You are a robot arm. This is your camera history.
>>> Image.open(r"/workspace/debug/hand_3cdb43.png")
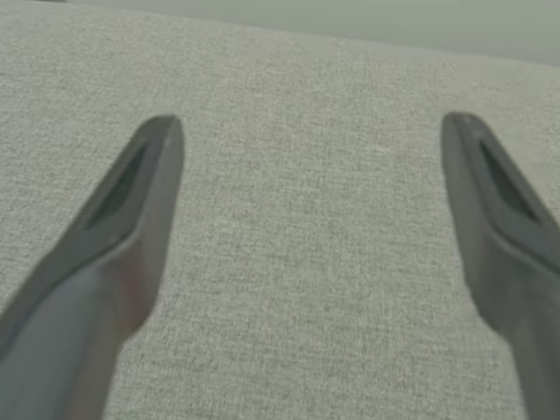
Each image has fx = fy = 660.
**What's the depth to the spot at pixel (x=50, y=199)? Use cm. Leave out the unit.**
29.3

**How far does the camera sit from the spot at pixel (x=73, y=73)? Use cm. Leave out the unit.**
36.5

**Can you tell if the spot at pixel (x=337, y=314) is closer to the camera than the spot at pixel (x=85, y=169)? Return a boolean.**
true

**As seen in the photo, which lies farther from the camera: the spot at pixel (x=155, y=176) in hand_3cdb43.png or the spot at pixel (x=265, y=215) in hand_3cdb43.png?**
spot at pixel (x=265, y=215) in hand_3cdb43.png

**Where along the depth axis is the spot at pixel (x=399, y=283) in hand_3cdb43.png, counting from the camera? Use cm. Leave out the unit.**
27.2

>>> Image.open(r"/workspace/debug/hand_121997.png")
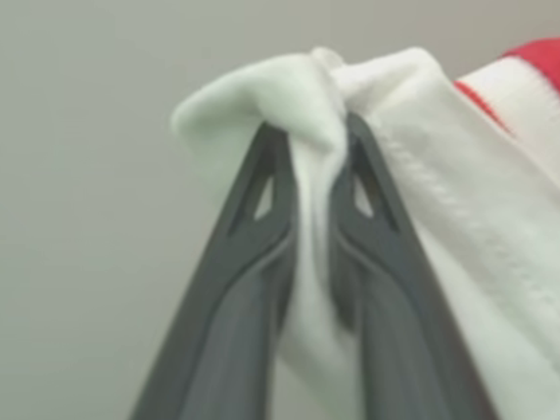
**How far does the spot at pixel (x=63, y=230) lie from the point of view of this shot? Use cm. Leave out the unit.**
40.6

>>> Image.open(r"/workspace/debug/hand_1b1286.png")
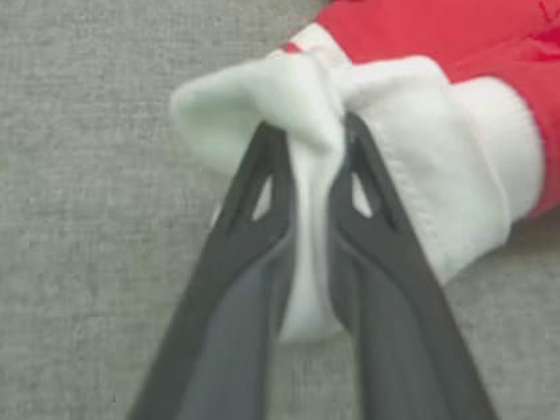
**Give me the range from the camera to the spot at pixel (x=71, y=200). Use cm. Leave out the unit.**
14.4

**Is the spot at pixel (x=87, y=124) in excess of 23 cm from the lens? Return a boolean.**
false

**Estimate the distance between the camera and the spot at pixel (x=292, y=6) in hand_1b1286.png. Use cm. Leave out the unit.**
17.7

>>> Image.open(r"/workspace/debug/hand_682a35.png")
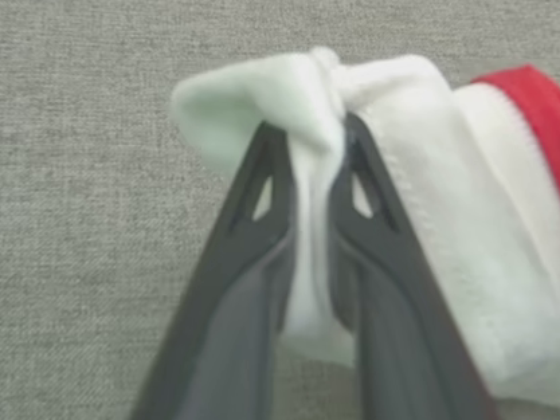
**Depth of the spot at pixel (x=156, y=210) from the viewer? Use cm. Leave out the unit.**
17.1

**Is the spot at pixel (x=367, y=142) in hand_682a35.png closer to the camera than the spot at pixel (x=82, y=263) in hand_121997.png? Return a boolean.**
true

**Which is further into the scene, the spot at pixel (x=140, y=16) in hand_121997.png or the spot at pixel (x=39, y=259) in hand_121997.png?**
spot at pixel (x=39, y=259) in hand_121997.png

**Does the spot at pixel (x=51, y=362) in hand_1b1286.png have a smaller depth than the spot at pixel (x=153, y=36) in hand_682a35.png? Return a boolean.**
true

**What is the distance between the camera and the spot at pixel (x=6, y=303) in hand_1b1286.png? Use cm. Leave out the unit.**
13.3

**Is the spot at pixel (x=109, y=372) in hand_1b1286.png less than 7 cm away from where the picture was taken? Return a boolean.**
false

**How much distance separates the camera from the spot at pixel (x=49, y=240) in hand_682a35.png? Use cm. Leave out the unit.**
16.2

